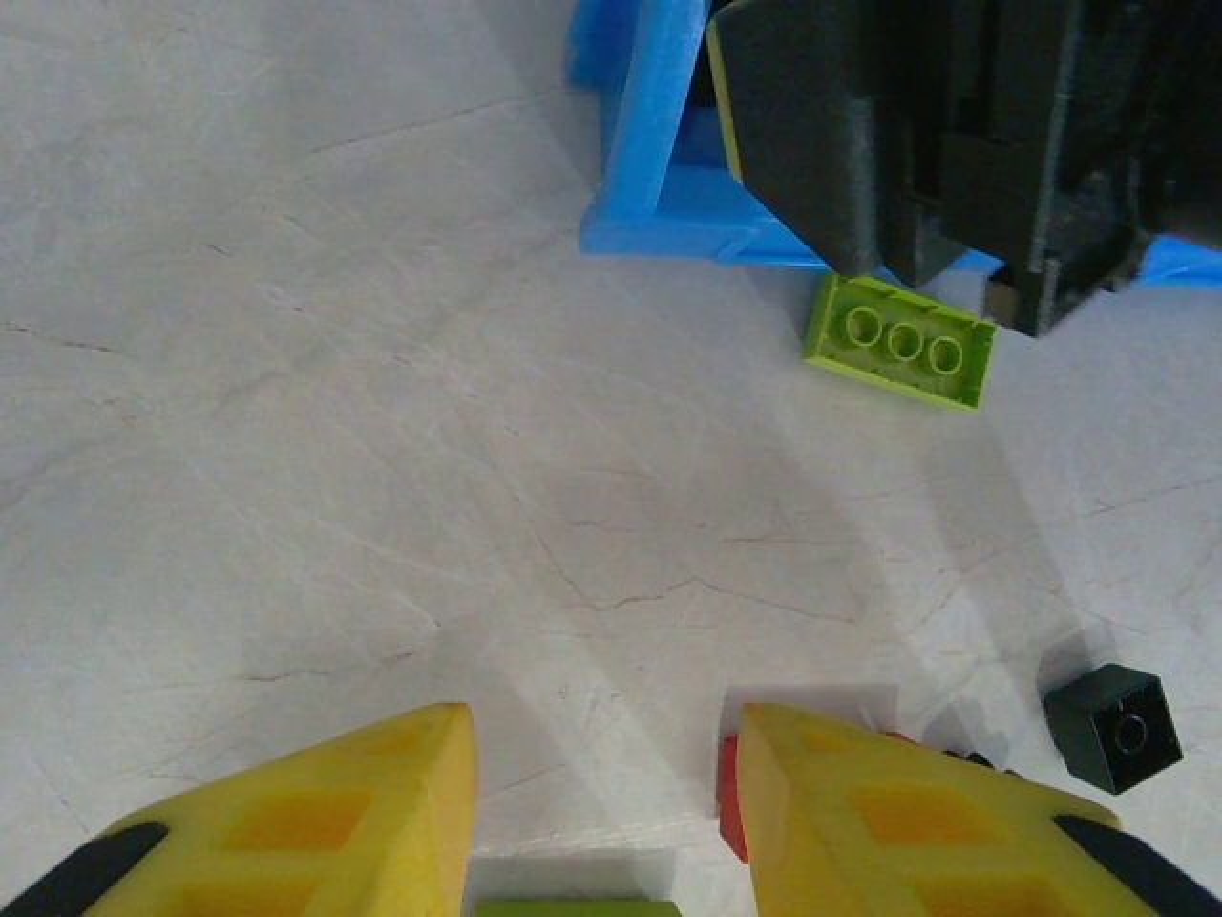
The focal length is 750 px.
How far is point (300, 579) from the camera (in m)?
0.216
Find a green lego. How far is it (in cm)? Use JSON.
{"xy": [875, 333], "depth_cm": 24.6}
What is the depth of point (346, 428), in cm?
22.0
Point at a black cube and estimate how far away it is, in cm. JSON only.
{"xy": [1110, 717], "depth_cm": 25.3}
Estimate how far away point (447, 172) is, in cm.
22.7
